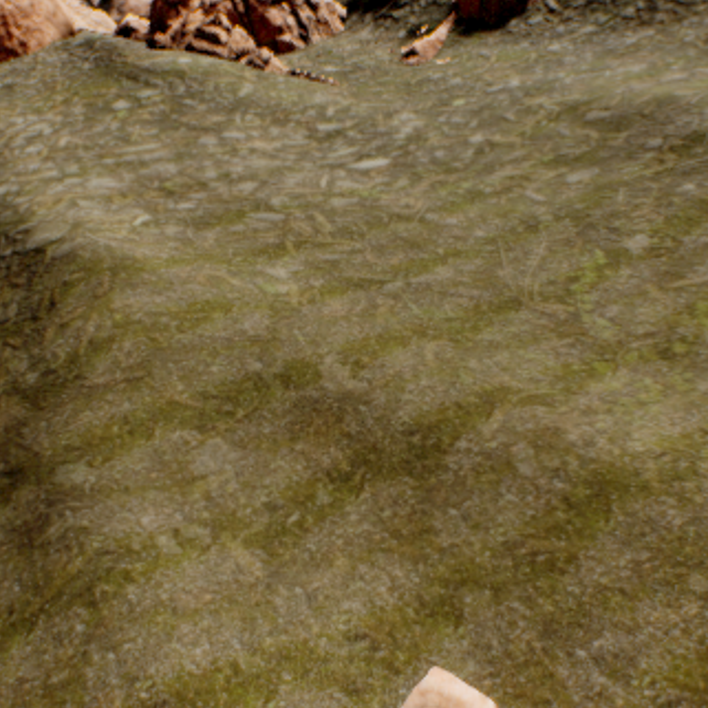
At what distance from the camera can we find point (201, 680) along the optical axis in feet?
32.1

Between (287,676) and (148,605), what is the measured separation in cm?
267

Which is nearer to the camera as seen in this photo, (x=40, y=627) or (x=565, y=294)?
(x=40, y=627)

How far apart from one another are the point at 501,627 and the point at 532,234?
1300cm

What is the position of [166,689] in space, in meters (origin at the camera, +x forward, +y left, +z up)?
(9.64, 2.70, -4.84)

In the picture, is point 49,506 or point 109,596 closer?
point 109,596

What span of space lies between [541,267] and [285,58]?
104 ft

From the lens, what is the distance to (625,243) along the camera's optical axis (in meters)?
19.0

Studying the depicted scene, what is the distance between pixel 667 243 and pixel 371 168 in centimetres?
1217

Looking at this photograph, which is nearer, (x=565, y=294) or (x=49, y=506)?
(x=49, y=506)

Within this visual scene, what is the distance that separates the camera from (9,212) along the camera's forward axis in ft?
82.6

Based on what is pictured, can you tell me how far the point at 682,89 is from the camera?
26.3 m

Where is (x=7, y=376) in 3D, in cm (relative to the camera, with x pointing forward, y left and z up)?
(1721, 854, -61)

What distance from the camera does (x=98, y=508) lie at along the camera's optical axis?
12.9 metres

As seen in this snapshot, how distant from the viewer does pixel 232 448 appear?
46.1ft

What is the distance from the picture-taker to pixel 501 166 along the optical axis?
25202 mm

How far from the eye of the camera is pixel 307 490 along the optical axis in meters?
13.2

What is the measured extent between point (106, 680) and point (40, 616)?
2.07 m

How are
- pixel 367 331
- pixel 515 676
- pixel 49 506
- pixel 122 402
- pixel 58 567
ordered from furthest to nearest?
pixel 367 331
pixel 122 402
pixel 49 506
pixel 58 567
pixel 515 676

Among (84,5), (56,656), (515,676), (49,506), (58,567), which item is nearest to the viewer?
(515,676)

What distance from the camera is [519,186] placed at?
23525 mm

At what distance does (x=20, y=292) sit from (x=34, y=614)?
1154 centimetres

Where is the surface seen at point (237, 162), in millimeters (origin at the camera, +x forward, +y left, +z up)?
(28080, 4561, 7247)
